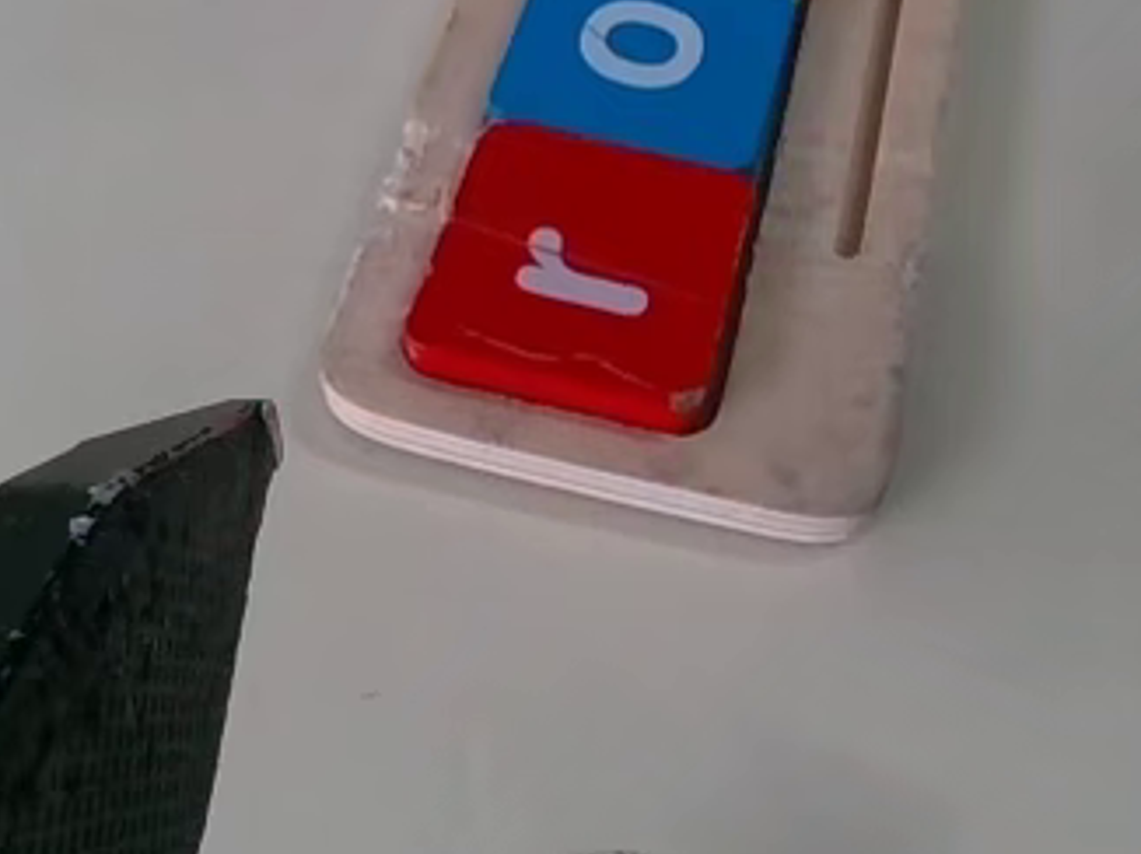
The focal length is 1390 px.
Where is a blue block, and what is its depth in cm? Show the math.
Position in the image: (645, 47)
Opposite edges: (524, 20), (784, 77)
Apparent size = sqrt((784 - 524)**2 + (77 - 20)**2) = 266 px
Real size ~ 3.0 cm
Distance = focal length * real size / apparent size = 1390 * 3.0 / 266 = 15.7 cm
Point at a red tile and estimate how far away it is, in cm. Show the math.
Position in the image: (582, 271)
Opposite edges: (439, 243), (732, 311)
Apparent size = sqrt((732 - 439)**2 + (311 - 243)**2) = 301 px
Real size ~ 3.1 cm
Distance = focal length * real size / apparent size = 1390 * 3.1 / 301 = 14.3 cm
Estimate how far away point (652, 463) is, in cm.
13.6
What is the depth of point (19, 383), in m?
0.136
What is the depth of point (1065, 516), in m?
0.140
